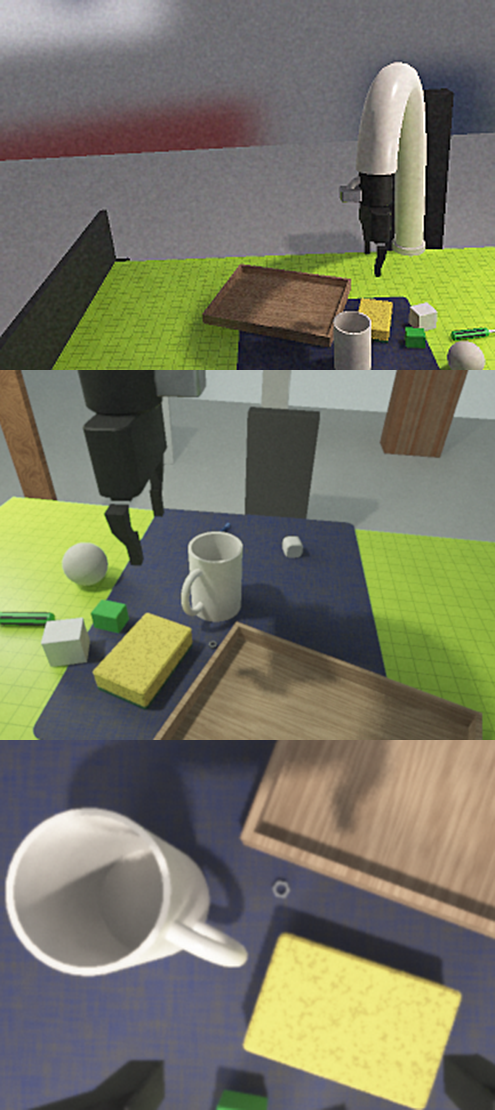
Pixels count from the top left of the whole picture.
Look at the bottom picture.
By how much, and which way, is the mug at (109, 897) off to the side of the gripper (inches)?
I'd say 5 in left.

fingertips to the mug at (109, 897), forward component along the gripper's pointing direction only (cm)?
18 cm ahead.

